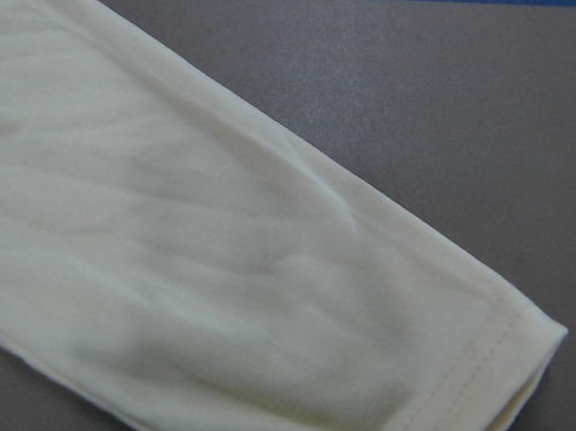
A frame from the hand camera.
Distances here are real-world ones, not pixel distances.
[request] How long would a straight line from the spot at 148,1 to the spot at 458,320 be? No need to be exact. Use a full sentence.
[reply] As the crow flies, the spot at 148,1 to the spot at 458,320 is 17 cm.
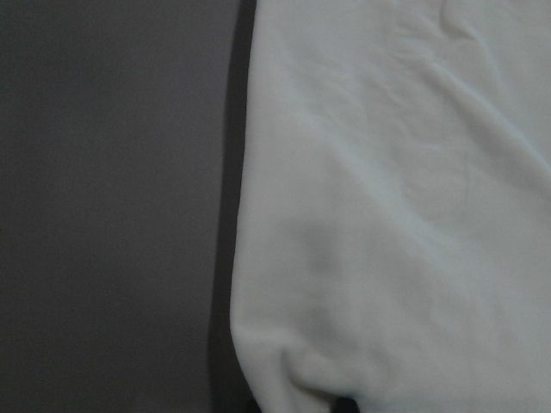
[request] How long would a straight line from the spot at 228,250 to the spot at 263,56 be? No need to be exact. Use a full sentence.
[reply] As the crow flies, the spot at 228,250 to the spot at 263,56 is 8 cm.
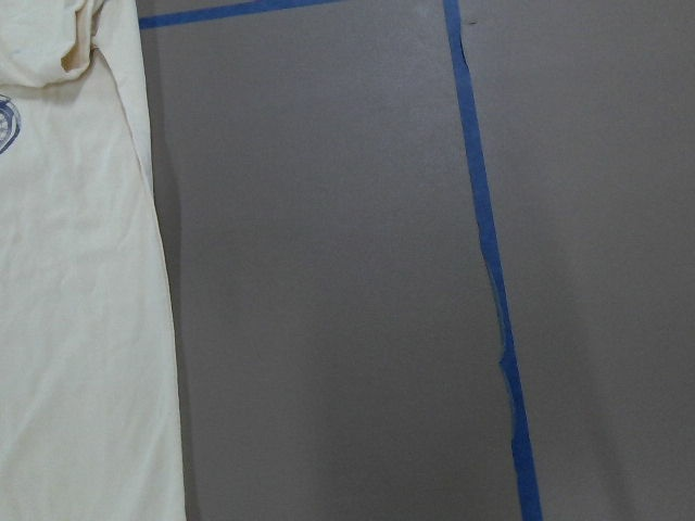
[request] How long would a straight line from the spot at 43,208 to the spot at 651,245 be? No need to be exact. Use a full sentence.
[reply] As the crow flies, the spot at 43,208 to the spot at 651,245 is 37 cm.
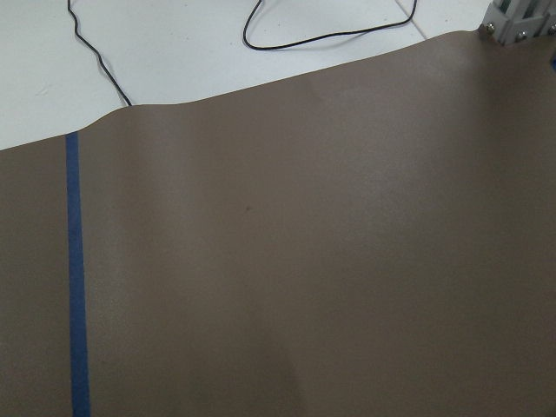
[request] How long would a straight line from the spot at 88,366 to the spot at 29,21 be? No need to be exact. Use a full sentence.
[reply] As the crow flies, the spot at 88,366 to the spot at 29,21 is 57 cm.
